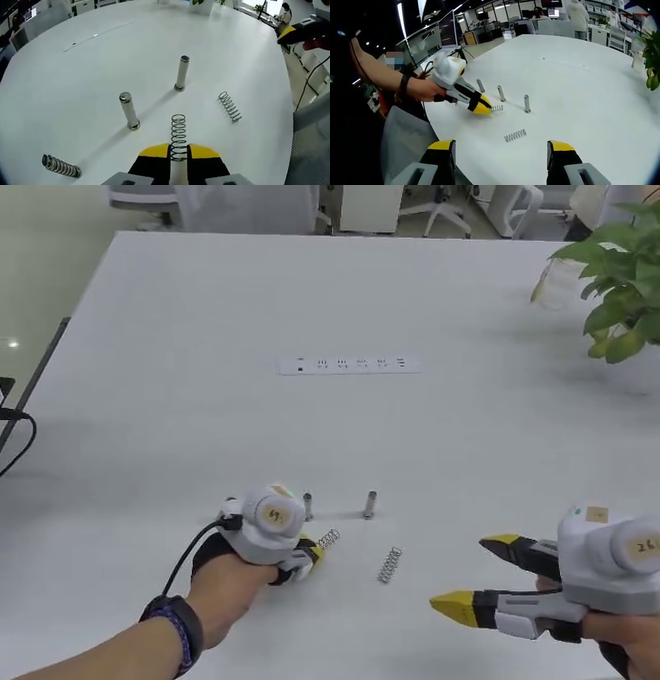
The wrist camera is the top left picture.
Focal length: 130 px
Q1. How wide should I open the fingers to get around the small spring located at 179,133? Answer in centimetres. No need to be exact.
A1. 2cm

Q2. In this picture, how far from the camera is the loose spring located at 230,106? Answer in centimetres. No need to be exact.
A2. 19cm

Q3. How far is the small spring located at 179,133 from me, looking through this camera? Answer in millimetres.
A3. 150mm

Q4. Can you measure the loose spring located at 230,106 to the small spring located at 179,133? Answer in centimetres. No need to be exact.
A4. 9cm

